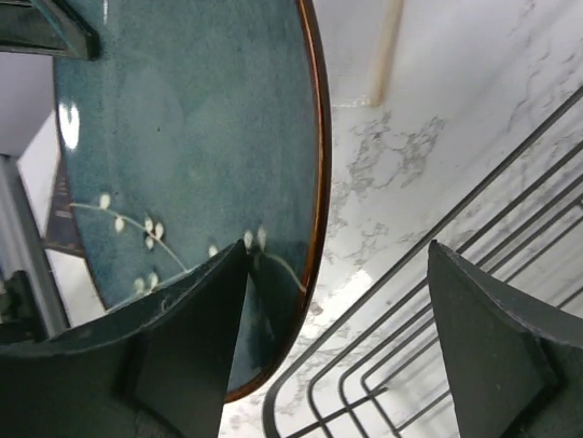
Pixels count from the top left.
If the gripper moves 0.08 meters in the direction it points, is it still short of the dark teal-grey plate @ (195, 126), or not?
no
How big is the sideways gap from the hand to the dark teal-grey plate, and which way? Answer in m.
0.057 left
